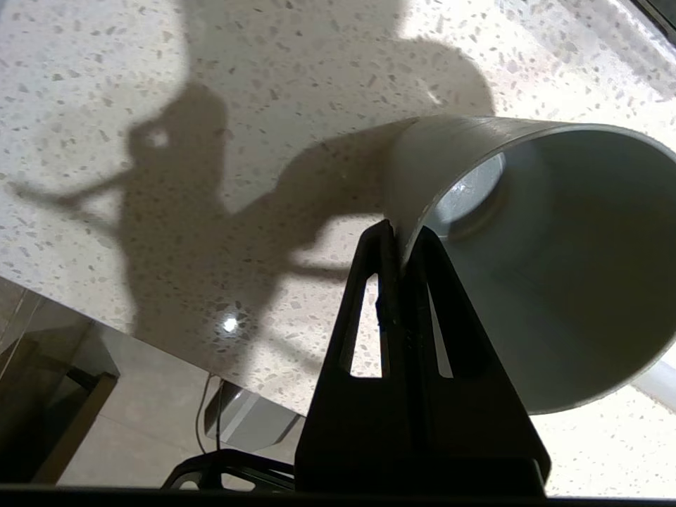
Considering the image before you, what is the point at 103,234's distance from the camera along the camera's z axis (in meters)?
0.235

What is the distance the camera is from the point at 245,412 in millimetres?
1064

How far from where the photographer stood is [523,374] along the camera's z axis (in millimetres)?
149

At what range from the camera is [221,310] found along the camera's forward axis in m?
0.254

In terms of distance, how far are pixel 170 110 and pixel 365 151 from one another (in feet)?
0.299

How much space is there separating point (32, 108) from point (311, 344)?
0.177 meters

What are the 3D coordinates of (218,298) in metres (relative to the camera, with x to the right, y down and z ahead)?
(-0.064, 0.025, 0.251)

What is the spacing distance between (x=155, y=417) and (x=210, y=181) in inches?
55.28

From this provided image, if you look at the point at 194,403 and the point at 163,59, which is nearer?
the point at 163,59

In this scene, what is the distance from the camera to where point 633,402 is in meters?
0.294

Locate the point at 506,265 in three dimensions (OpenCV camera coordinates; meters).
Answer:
(0.073, 0.005, 0.196)

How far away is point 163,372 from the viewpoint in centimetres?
133.8

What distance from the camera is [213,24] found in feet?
0.654

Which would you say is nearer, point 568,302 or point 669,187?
point 669,187

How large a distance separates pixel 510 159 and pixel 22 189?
227mm

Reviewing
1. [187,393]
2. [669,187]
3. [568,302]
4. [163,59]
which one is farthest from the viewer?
[187,393]

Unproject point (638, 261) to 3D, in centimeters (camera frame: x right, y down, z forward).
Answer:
(9.8, 0.3, 14.5)

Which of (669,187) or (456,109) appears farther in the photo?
(456,109)

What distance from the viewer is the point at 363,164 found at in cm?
22.5

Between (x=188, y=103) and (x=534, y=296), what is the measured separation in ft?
0.563

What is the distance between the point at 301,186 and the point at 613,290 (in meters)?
0.143

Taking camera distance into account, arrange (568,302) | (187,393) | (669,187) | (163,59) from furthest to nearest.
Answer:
(187,393), (163,59), (568,302), (669,187)

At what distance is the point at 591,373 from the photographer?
0.142m
